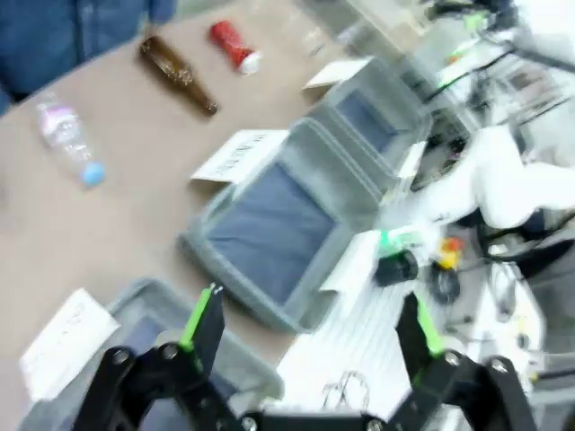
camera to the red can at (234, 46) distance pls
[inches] 23.1 in
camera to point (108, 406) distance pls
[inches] 2.7 in
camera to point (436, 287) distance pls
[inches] 36.3 in
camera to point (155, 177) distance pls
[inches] 18.5 in
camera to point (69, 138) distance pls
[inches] 15.3 in
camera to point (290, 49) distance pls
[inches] 28.3 in
